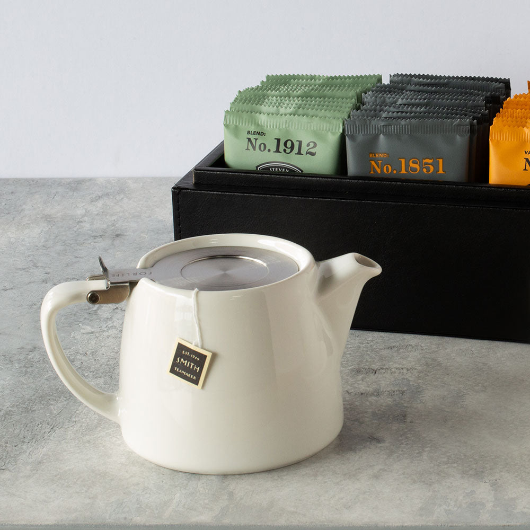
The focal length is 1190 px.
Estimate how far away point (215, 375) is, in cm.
61.5
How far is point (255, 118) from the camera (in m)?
0.810
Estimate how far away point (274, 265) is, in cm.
65.2
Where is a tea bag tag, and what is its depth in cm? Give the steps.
Location: (190, 363)
Edges: (177, 338), (202, 387)
Span in pixels = sqrt((202 - 177)^2 + (387 - 338)^2) = 55 px
Real span ≈ 2.8 cm
Depth = focal length * real span / span in pixels = 1190 * 2.8 / 55 = 60.6 cm
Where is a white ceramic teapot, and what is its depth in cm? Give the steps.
Location: (223, 350)
Edges: (56, 369), (345, 337)
Span in pixels = sqrt((345 - 56)^2 + (369 - 337)^2) = 291 px
Real span ≈ 15.4 cm
Depth = focal length * real span / span in pixels = 1190 * 15.4 / 291 = 63.0 cm
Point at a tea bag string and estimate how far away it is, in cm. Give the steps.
Location: (196, 319)
Edges: (194, 288), (199, 347)
Span in pixels = sqrt((199 - 194)^2 + (347 - 288)^2) = 59 px
Real span ≈ 3.0 cm
Depth = focal length * real span / span in pixels = 1190 * 3.0 / 59 = 60.5 cm
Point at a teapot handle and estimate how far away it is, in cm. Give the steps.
Location: (58, 354)
Edges: (57, 285), (99, 413)
Span in pixels = sqrt((99 - 57)^2 + (413 - 285)^2) = 135 px
Real span ≈ 7.3 cm
Depth = focal length * real span / span in pixels = 1190 * 7.3 / 135 = 64.3 cm
